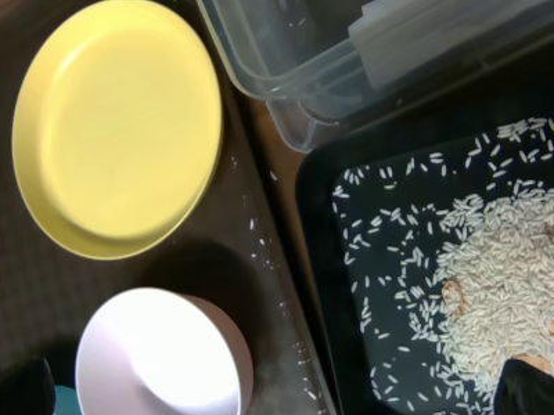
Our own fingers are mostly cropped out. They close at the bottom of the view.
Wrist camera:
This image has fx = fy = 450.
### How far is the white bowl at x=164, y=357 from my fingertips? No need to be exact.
~24 centimeters

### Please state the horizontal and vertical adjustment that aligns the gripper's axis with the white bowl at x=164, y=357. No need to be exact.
7 centimeters left, then 14 centimeters down

